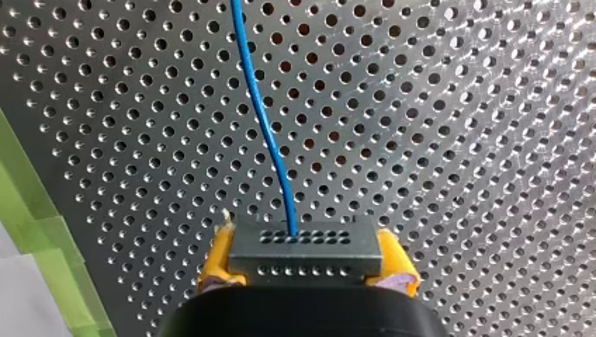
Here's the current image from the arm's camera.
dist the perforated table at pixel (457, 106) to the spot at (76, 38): 28 centimeters
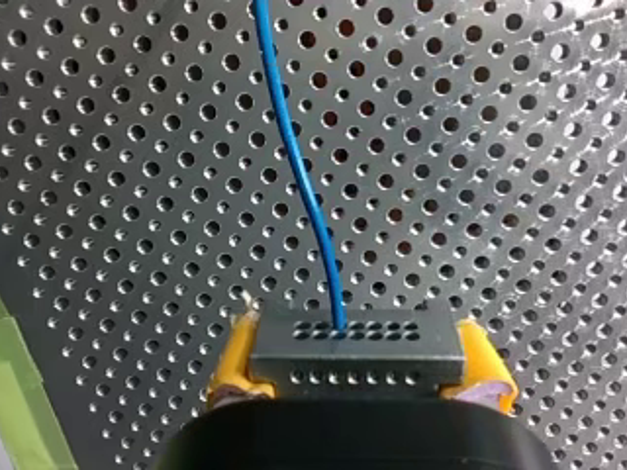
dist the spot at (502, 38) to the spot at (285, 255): 16 centimeters
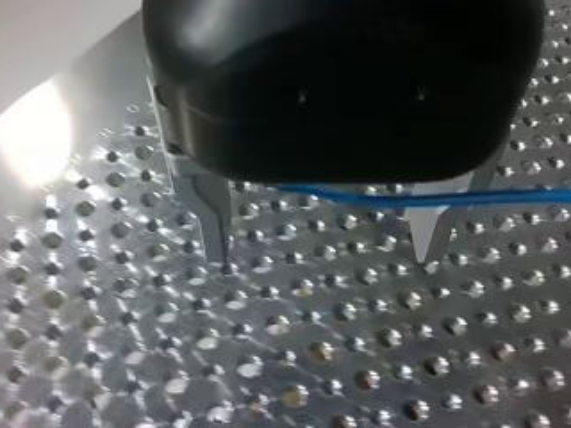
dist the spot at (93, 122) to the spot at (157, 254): 9 centimeters
